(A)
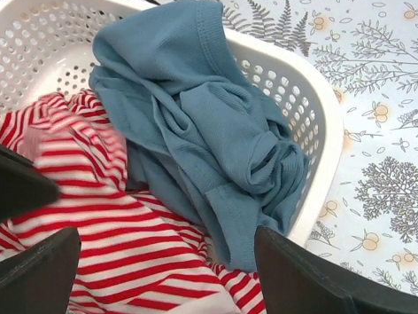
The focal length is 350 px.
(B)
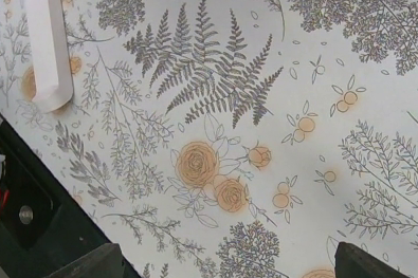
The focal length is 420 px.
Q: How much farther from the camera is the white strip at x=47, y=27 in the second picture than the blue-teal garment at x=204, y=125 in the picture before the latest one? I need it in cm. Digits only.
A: 14.1
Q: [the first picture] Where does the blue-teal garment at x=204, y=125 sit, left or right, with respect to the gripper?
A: right
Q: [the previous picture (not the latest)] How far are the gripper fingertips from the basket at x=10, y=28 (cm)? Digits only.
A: 32.1
